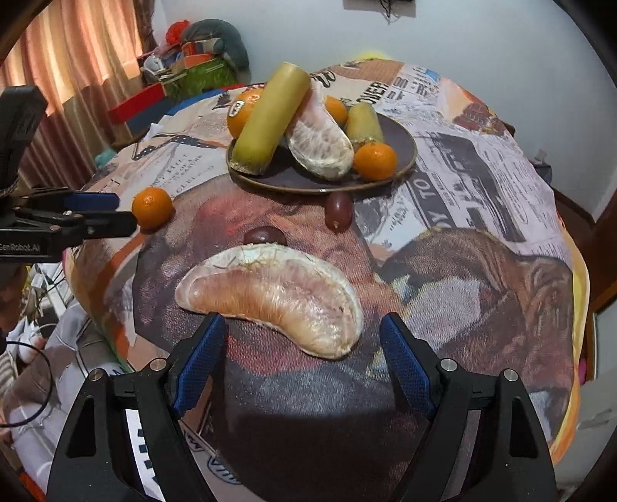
**Which one's nearer, the dark plate located at <405, 139> or the peeled pomelo segment located at <269, 297>?**
peeled pomelo segment

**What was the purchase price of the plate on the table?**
The purchase price of the plate cannot be determined from the photo.

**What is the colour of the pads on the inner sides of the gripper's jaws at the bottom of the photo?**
Blue

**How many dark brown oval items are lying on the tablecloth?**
Two

